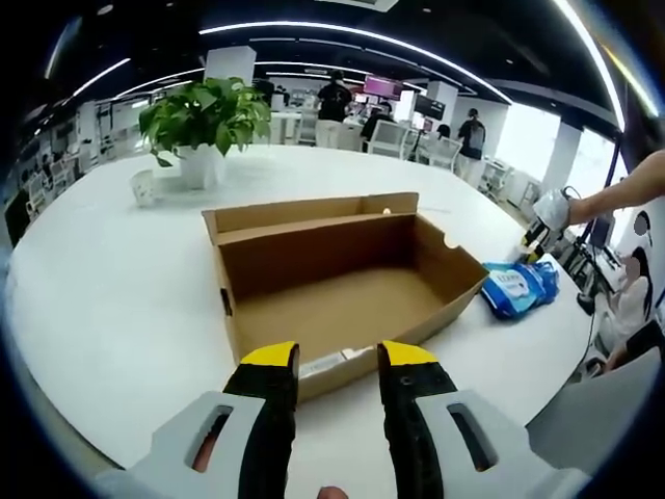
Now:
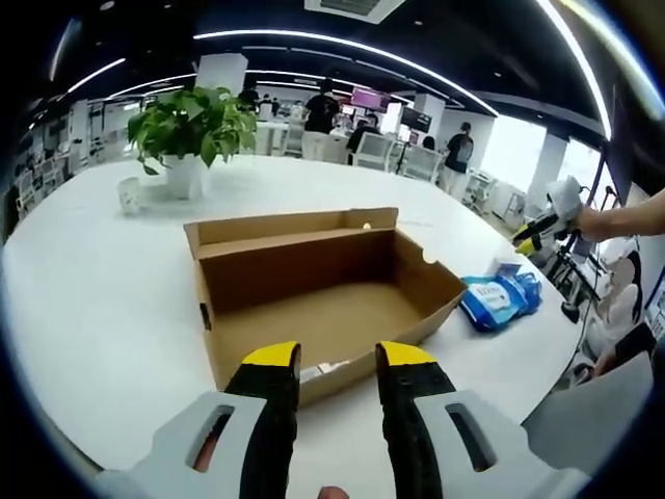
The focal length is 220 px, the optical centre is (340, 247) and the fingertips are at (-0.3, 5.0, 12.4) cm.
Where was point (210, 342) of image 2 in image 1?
[231, 328]
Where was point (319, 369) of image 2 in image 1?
[342, 355]
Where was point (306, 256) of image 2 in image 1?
[325, 241]
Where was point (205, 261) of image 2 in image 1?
[224, 247]
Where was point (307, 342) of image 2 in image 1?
[325, 330]
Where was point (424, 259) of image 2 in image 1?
[445, 244]
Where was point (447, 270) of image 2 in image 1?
[469, 255]
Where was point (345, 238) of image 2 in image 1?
[365, 223]
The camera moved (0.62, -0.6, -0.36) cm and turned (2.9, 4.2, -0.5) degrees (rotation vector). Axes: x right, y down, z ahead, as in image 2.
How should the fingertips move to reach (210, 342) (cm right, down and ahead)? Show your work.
In image 1: (231, 328)
Lens distortion: too large to triangulate
Depth by eye ≈ 13.4 cm
Right of the camera ≈ -9.9 cm
Down from the camera ≈ 7.2 cm
Offset = (right, down, depth) - fingertips = (-9.9, 7.2, 13.4) - (-0.3, 5.0, 12.4) = (-9.6, 2.2, 1.0) cm
Is that point where the fingertips would close? no
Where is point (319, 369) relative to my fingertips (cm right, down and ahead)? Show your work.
In image 1: (342, 355)
Lens distortion: too large to triangulate
Depth by eye ≈ 19.1 cm
Right of the camera ≈ -2.1 cm
Down from the camera ≈ 11.9 cm
Offset = (right, down, depth) - fingertips = (-2.1, 11.9, 19.1) - (-0.3, 5.0, 12.4) = (-1.8, 6.9, 6.7) cm
Is that point where the fingertips would close? no
